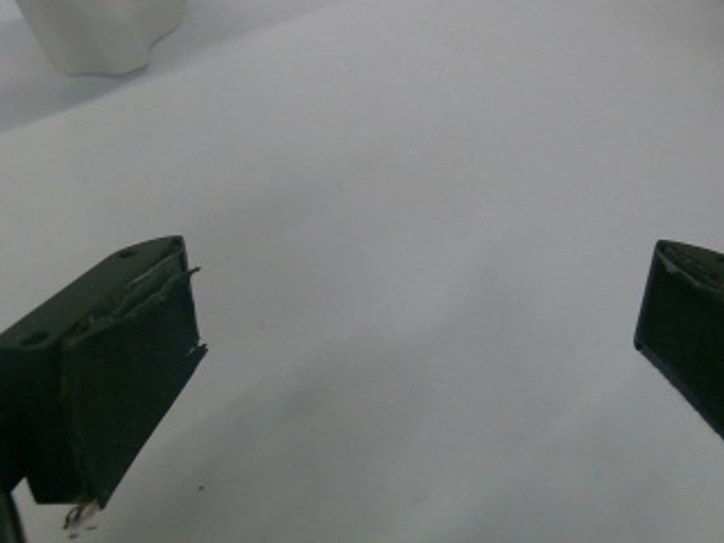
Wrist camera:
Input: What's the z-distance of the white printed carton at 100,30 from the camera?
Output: About 176 mm
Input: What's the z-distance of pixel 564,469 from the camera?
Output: About 125 mm
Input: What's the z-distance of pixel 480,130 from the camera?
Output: About 189 mm
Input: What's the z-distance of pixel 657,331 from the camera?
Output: About 80 mm
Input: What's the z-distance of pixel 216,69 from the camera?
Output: About 196 mm
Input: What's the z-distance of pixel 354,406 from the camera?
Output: About 130 mm
